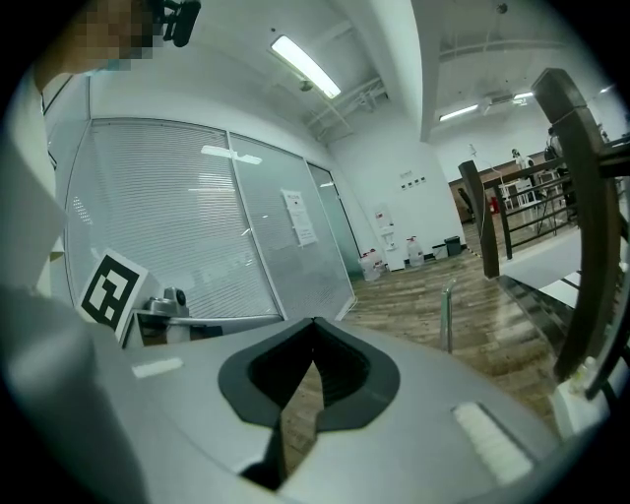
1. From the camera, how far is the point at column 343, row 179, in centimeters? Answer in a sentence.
The point at column 343, row 179 sits 306.5 centimeters from the camera.
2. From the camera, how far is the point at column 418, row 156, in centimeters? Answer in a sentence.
The point at column 418, row 156 sits 219.3 centimeters from the camera.
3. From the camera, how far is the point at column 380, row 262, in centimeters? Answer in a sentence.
The point at column 380, row 262 sits 288.7 centimeters from the camera.
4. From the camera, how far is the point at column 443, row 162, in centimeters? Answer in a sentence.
The point at column 443, row 162 sits 229.9 centimeters from the camera.
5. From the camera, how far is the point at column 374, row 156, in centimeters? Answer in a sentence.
The point at column 374, row 156 sits 264.7 centimeters from the camera.
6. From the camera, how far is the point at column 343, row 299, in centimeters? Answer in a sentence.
The point at column 343, row 299 sits 198.0 centimeters from the camera.
